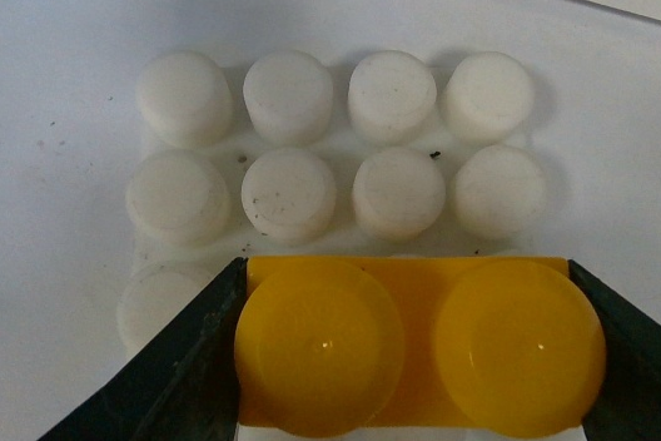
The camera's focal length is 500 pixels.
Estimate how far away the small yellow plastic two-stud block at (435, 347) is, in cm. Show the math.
Actual size ≈ 5.5 cm
Endpoints: (235, 347), (604, 347)
Size in pixels = 604 − 235 = 369 px
Depth = focal length × actual size ÷ size in pixels = 500 × 5.5 ÷ 369 = 7.5 cm
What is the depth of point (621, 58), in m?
0.188
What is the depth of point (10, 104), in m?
0.160
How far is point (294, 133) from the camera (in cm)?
14.6
